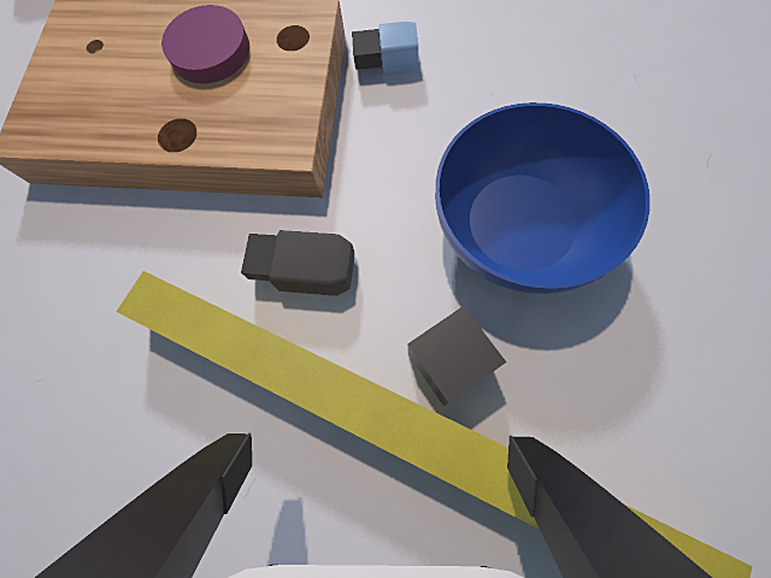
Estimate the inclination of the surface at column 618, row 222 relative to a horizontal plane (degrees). 62 degrees.
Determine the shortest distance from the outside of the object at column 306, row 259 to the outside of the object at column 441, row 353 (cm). 4.0 cm.
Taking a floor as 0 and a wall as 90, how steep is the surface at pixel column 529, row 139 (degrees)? 58 degrees.
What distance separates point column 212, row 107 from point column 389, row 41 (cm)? 9.7 cm.
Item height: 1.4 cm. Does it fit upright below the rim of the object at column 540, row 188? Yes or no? Yes.
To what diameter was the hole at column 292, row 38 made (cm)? 1.7 cm.
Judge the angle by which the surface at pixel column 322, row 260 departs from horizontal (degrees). 0 degrees.
